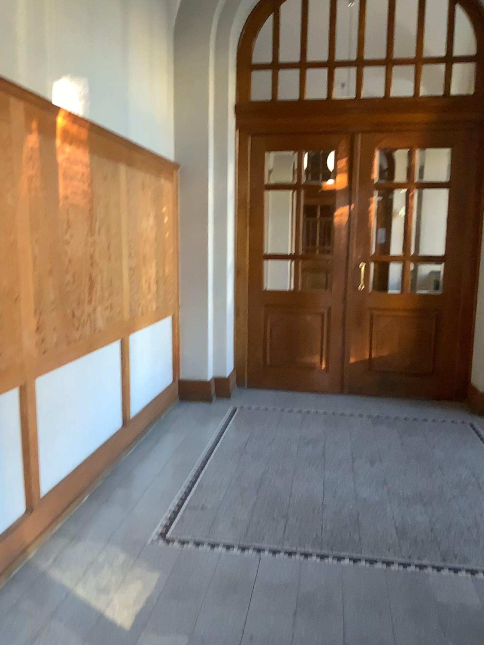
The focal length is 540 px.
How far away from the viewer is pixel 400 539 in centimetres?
286

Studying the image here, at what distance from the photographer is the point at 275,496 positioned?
3.33m

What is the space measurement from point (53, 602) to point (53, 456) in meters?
0.80

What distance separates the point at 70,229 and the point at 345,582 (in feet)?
7.48

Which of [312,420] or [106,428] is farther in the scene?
[312,420]

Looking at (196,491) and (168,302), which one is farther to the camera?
(168,302)

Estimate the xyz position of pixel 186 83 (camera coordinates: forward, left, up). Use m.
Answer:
(4.90, 0.50, 2.12)

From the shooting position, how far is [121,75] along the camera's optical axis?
3703 millimetres

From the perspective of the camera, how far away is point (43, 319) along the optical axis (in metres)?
2.72

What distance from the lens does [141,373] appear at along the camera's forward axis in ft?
14.1

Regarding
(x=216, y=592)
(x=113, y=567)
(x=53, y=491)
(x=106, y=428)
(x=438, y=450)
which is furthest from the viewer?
(x=438, y=450)

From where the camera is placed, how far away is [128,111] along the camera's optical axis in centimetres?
386

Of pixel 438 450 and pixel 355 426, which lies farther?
pixel 355 426

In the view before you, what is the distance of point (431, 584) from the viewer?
8.17ft

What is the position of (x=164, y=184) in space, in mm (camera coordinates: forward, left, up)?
(4676, 671, 1145)

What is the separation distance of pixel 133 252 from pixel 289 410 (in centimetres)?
210

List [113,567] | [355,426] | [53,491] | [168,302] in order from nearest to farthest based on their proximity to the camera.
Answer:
1. [113,567]
2. [53,491]
3. [355,426]
4. [168,302]

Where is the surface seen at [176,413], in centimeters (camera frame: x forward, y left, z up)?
(494, 59, -90)

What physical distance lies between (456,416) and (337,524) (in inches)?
92.2

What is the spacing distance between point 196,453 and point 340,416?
4.89 feet

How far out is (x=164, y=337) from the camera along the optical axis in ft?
15.9

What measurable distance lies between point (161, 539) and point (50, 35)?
268 cm

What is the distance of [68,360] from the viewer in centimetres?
303
